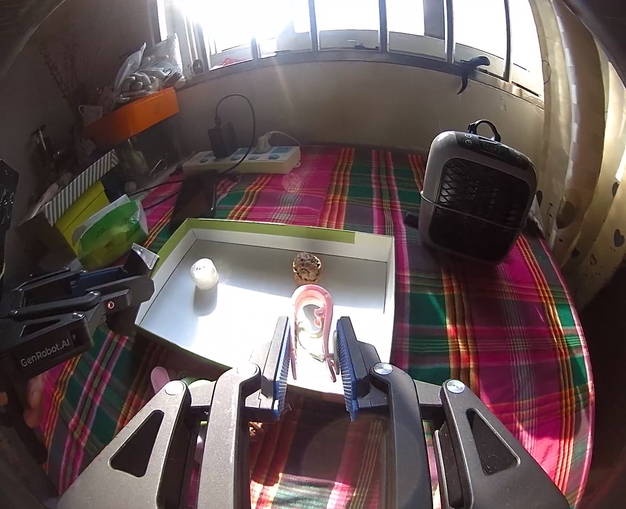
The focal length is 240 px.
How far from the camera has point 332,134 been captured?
0.478m

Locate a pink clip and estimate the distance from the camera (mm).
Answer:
(327, 314), 115 mm

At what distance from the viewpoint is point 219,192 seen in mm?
373

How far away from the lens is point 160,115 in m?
0.405

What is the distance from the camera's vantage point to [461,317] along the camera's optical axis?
18.8 cm

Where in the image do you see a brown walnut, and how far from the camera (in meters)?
(308, 267), 0.209 meters

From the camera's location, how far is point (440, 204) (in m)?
0.202

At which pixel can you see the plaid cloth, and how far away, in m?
[489, 313], 0.186 m

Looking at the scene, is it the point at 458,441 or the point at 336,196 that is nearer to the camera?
the point at 458,441

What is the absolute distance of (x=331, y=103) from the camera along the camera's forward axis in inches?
16.79

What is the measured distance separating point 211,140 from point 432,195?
0.410 meters

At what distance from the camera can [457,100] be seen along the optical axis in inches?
13.28

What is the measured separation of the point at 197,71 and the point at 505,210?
2.248 feet

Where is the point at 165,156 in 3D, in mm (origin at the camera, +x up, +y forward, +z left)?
(276, 503, 381)

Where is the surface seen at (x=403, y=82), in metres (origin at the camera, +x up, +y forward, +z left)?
(0.357, 0.352, -0.183)

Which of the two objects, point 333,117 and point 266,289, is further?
point 333,117

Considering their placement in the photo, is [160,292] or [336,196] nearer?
[160,292]

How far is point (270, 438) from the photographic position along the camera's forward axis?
0.137m

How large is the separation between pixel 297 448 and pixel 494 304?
22.3 cm

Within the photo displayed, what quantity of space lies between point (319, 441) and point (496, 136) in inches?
12.66

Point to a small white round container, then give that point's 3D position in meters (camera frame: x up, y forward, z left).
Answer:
(203,273), at (-0.011, 0.223, 0.108)
